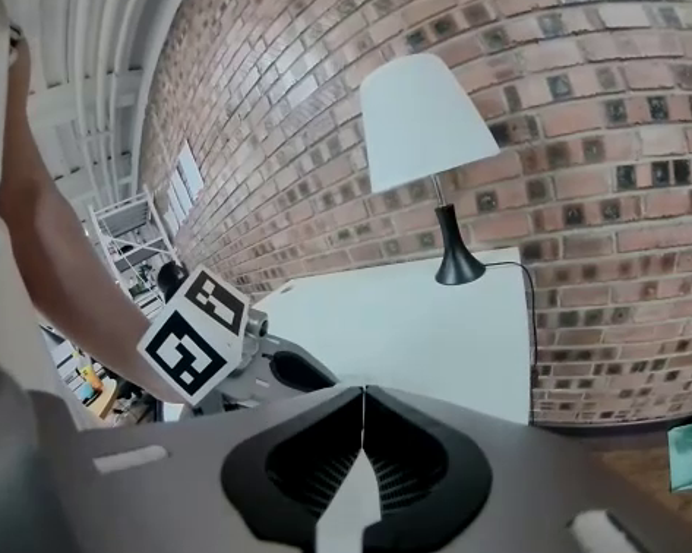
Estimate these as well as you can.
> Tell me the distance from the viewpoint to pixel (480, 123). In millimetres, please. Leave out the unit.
230
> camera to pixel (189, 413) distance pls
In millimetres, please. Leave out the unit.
173
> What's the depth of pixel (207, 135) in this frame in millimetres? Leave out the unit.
825
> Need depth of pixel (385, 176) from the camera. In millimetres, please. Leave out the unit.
296
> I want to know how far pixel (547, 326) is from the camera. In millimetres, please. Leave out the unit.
408
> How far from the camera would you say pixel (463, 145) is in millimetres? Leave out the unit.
223
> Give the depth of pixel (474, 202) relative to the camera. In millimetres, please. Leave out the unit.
404
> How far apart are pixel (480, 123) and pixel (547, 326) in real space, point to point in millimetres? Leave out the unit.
492
